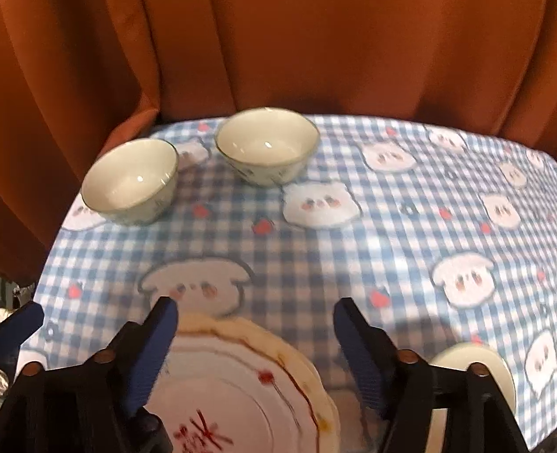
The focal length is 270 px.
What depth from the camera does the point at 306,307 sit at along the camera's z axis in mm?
259

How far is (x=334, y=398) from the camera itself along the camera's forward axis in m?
0.205

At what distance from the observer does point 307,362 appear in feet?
0.628

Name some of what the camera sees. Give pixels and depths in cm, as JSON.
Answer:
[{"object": "pale round plate", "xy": [463, 353], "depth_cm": 15.8}]

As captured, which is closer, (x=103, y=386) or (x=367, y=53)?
(x=103, y=386)

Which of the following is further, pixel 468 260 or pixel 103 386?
pixel 468 260

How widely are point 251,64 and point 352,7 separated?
18.6 cm

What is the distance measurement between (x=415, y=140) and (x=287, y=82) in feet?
0.826

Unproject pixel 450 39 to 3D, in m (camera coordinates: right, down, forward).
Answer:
(0.306, -0.319, 0.314)

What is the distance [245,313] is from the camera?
0.253 meters

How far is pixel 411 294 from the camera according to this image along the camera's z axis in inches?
10.49

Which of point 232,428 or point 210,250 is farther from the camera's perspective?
point 210,250

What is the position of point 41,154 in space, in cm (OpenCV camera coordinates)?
(-46.5, -14.8, 37.0)

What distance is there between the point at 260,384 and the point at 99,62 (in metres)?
0.552

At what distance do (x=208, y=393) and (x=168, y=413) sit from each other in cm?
3.9

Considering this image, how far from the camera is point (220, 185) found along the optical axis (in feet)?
1.162

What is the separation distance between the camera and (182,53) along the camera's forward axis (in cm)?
32.4

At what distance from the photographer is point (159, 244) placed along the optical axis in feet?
0.973
